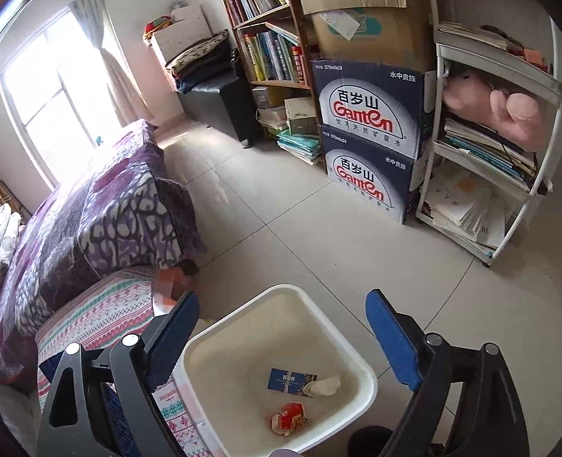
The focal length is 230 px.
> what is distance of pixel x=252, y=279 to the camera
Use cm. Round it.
67 cm
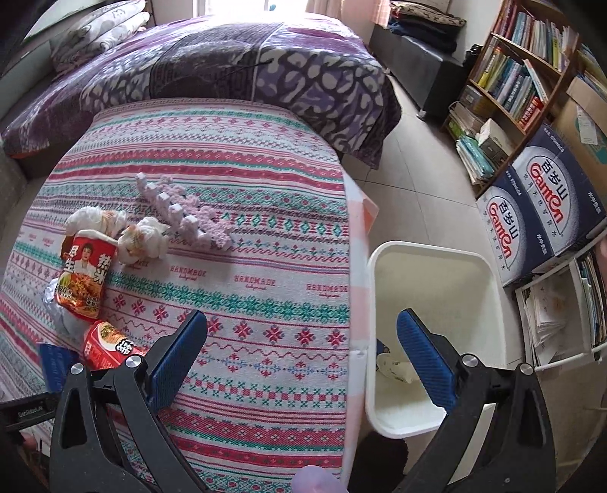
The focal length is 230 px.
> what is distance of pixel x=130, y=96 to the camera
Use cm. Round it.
36 cm
